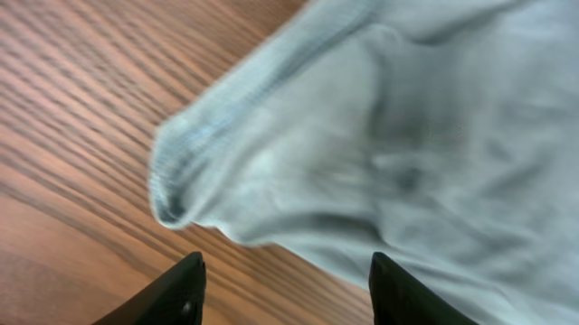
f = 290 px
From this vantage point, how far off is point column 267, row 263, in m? 0.17 meters
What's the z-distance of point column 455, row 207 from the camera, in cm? 15 centimeters
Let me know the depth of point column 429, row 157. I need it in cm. 14 centimeters
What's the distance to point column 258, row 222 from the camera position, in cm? 15 centimeters
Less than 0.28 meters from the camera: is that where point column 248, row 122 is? yes
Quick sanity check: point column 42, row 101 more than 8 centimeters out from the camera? yes
